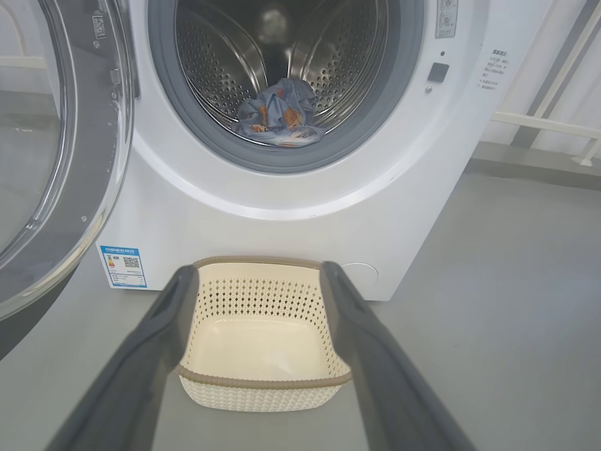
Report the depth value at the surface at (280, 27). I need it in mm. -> 569 millimetres
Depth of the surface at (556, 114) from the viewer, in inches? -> 48 inches
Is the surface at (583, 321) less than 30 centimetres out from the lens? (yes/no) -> no
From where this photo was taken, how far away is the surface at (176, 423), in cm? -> 39 centimetres
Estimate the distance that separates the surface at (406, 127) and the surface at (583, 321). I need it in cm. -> 61 centimetres
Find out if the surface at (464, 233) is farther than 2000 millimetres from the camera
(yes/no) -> no
